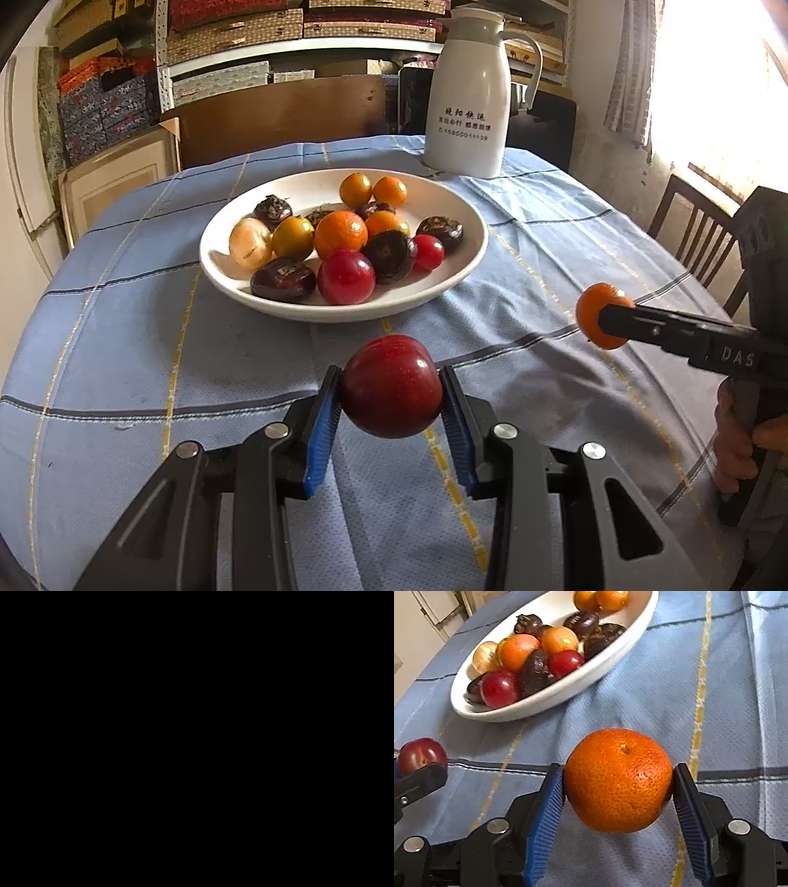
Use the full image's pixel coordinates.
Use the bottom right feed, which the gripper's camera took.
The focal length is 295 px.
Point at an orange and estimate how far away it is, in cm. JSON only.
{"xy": [618, 780], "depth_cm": 10.6}
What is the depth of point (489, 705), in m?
0.251
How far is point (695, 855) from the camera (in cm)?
7.8
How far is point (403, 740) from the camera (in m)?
0.360
